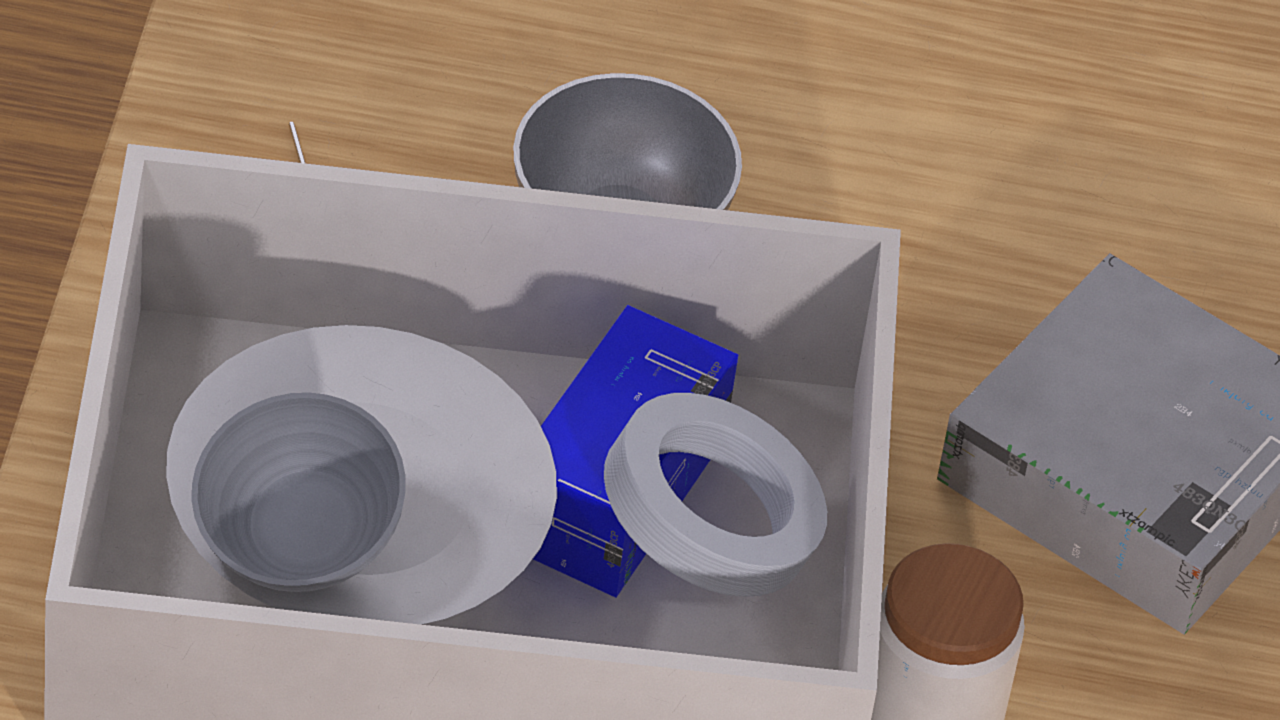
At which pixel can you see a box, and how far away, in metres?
[1130,442], 2.808 metres

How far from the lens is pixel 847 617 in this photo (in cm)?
273.2

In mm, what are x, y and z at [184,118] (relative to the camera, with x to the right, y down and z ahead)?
(-249, -132, 2973)

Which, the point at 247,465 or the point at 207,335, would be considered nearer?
the point at 247,465

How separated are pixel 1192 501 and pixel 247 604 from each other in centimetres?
48.6

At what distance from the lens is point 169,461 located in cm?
270.9

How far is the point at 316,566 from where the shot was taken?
2677mm

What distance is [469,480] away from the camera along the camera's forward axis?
107.83 inches

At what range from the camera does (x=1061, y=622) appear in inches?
110.10

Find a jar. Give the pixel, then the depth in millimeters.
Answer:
(948, 636), 2662 millimeters

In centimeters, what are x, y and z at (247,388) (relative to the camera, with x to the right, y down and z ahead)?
(-19.9, 1.4, 275.0)

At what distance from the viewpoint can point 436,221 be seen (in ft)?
9.212

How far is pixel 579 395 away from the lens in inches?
109.18

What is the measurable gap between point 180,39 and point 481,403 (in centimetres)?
36.3

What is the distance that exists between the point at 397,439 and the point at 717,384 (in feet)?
0.554

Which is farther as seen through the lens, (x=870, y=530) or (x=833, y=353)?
(x=833, y=353)

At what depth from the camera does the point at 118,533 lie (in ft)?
9.110

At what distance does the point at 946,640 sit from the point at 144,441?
44.7 centimetres
